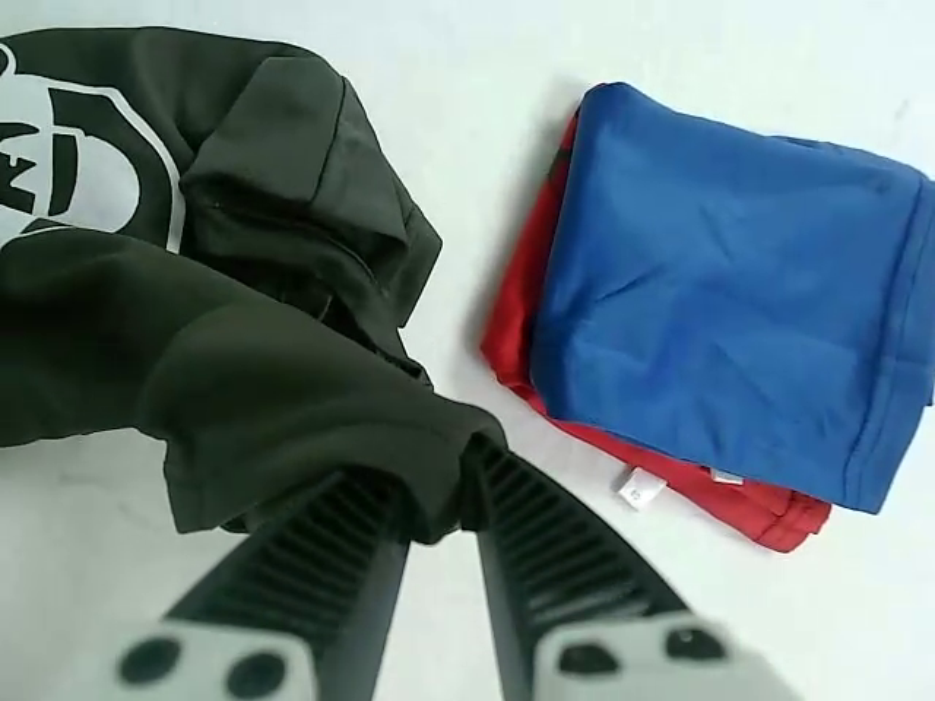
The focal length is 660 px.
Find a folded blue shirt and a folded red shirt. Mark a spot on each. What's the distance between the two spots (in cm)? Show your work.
Folded blue shirt: pixel (731, 291), depth: about 25.6 cm
Folded red shirt: pixel (661, 469), depth: about 27.4 cm
Difference in the image plane: about 7.6 cm
Depth difference = 27.4 - 25.6 = 1.8 cm
Total distance = sqrt(difference in the image plane^2 + depth difference^2) = sqrt(7.6^2 + 1.8^2) = 7.8 cm
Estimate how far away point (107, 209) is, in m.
0.235
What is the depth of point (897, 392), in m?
0.257
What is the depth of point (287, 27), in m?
0.283
